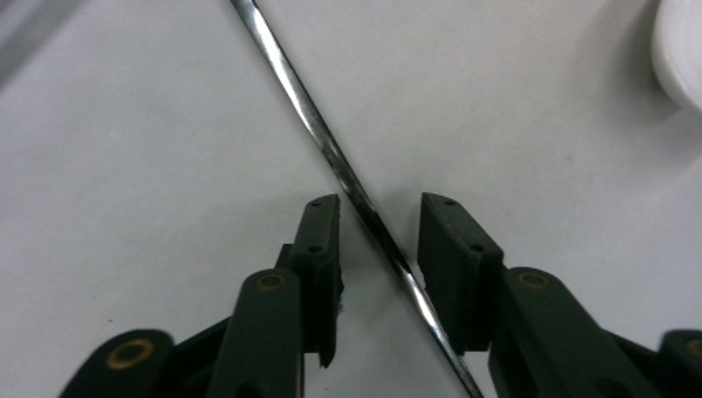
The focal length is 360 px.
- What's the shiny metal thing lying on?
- a plain whitish-grey surface
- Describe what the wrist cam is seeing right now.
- Two dark gripper fingers reach in from the bottom of the frame, with a thin shiny metal rod running diagonally between them. The surface below is plain and whitish-grey. Part of a white rounded object shows at the upper right edge.
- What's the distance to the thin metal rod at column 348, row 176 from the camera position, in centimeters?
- about 11 cm
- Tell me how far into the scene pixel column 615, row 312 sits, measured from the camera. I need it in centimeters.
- about 12 cm
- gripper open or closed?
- open
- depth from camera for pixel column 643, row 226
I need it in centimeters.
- about 12 cm
